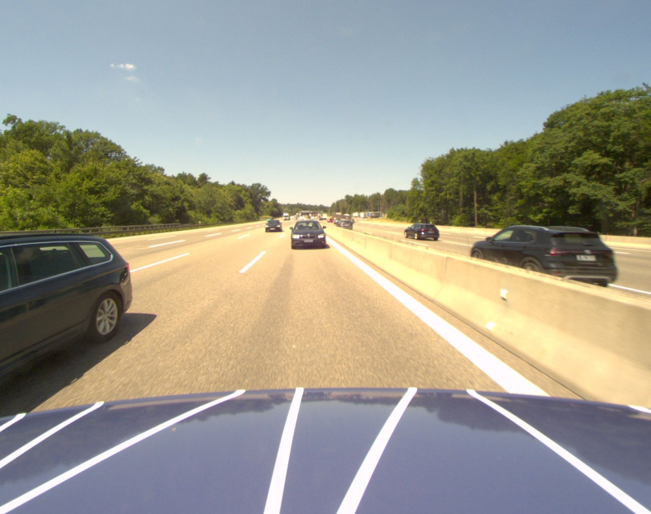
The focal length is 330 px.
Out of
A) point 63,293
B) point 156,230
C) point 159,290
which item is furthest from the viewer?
point 156,230

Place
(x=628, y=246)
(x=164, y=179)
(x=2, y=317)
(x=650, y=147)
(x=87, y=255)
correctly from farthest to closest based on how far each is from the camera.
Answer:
1. (x=164, y=179)
2. (x=650, y=147)
3. (x=628, y=246)
4. (x=87, y=255)
5. (x=2, y=317)

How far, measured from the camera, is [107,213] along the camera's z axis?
127ft

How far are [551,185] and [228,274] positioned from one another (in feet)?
195

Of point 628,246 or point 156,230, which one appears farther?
point 156,230

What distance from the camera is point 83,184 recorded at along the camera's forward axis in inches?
1555

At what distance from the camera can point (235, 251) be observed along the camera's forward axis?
1691cm

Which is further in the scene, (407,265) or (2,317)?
(407,265)

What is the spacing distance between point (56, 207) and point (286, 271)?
37028 mm

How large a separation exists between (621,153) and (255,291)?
221ft

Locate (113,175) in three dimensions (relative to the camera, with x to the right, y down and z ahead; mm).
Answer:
(-30884, -11793, 45094)

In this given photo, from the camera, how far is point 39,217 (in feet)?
96.7

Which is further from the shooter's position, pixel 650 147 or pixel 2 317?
pixel 650 147

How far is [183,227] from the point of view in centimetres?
5189

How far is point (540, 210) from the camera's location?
237ft

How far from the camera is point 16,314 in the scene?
2.83 meters

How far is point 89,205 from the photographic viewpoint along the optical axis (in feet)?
116

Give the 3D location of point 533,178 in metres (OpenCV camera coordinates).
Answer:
(33.69, -13.15, 56.63)

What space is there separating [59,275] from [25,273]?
1.02 meters

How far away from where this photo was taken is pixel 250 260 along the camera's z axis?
13098mm

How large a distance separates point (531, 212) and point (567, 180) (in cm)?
1370

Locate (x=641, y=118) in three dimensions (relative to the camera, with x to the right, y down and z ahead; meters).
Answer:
(43.29, -19.36, 47.97)

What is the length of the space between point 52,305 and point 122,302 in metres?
1.33
